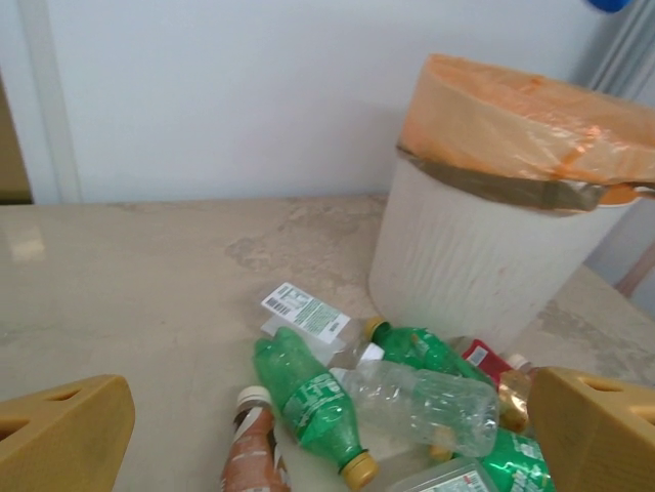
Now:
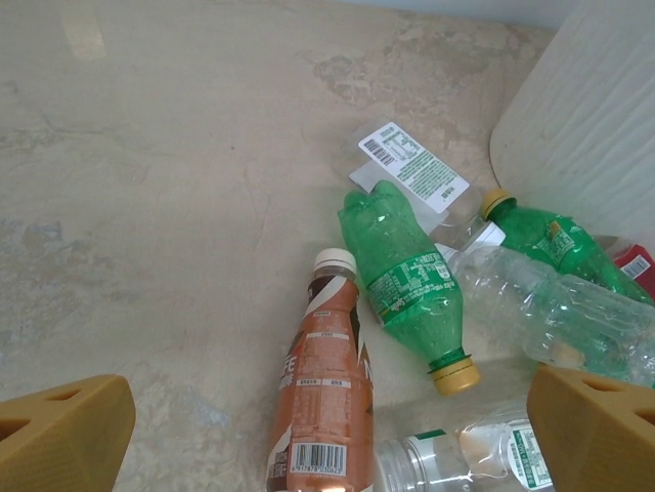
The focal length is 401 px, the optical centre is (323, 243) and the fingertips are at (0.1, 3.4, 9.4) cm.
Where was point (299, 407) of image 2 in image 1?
out of view
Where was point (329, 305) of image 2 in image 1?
[249, 432]
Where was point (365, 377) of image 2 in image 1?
[282, 482]
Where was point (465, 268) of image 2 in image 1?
[357, 382]
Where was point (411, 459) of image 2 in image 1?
out of view
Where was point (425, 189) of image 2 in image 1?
[316, 327]
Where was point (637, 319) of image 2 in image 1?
[478, 394]
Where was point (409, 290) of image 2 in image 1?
[309, 405]
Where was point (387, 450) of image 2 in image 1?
out of view
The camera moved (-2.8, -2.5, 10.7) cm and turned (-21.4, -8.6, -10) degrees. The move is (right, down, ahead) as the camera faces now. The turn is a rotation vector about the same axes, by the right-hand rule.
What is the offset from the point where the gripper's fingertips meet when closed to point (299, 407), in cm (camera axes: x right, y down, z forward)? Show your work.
In image 1: out of view, so can't triangulate
Estimated depth ≈ 21.7 cm
Right of the camera = (x − centre x) × depth ÷ focal length = (299 − 323) × 21.7 ÷ 401 = -1.3 cm
Down from the camera = (y − centre y) × depth ÷ focal length = (407 − 243) × 21.7 ÷ 401 = 8.9 cm
From the fingertips = (right, down, depth) − fingertips = (-1.3, 8.9, 21.7) − (0.1, 3.4, 9.4) = (-1.4, 5.5, 12.3) cm
Between the fingers? no
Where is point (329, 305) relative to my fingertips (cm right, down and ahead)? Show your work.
In image 1: (249, 432)
Lens distortion: small
With the camera's turn undone = (249, 432) rotated by (21.4, 8.6, 10) degrees = (298, 260)
Disparity in y = 260 − 305 = -45 px
Pixels from centre = 260 − 243 = 17 px
Depth = (focal length × move down − pixels from centre × move ahead) ÷ disparity = (401 × (-2.5) − 17 × 10.7) ÷ (-45) = (-1002.5 − 181.9) ÷ (-45) = -1184.4 ÷ (-45) = 26.3 cm
Right of the camera = (x − centre x) × depth ÷ focal length = (329 − 323) × 26.3 ÷ 401 = 0.4 cm
Down from the camera = (y − centre y) × depth ÷ focal length = (305 − 243) × 26.3 ÷ 401 = 4.1 cm
From the fingertips = (right, down, depth) − fingertips = (0.4, 4.1, 26.3) − (0.1, 3.4, 9.4) = (0.3, 0.7, 16.9) cm
Between the fingers? no
